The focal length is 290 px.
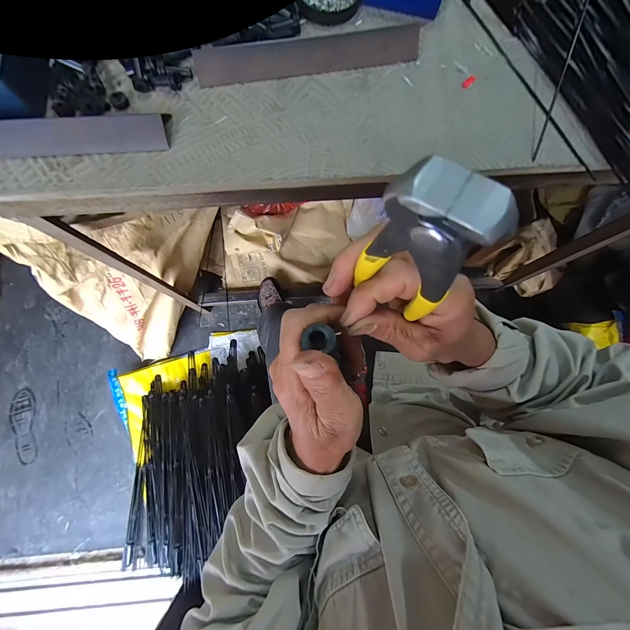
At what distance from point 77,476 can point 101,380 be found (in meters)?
0.338

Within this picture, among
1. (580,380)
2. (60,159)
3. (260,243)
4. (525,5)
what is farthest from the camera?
(260,243)

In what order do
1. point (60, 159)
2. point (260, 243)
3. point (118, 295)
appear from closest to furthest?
point (60, 159) < point (118, 295) < point (260, 243)

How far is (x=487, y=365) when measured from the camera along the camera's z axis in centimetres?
23.5

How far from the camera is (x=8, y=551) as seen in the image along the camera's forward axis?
3.313 ft

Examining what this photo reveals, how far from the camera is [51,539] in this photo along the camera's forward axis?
101.4 centimetres

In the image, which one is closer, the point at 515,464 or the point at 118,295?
the point at 515,464

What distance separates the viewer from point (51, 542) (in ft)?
3.318

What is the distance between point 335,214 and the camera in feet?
3.657

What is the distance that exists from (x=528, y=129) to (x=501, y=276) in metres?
0.755

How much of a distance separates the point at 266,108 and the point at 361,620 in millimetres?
484

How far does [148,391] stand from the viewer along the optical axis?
104.9cm

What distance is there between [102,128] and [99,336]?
3.362 ft

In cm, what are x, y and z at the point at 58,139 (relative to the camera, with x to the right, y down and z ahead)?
(-30.2, -20.6, 33.8)

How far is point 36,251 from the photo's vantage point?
53.6 cm

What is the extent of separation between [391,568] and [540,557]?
78 mm

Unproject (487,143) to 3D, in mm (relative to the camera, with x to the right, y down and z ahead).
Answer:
(218, -216, 362)

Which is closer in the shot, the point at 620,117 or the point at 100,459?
the point at 620,117

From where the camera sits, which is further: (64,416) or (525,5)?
(64,416)

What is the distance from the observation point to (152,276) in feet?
2.494

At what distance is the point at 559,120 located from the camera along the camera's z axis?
36.8cm

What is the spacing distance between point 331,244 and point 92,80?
0.808 m

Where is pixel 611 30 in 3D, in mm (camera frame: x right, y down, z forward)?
(370, -355, 357)
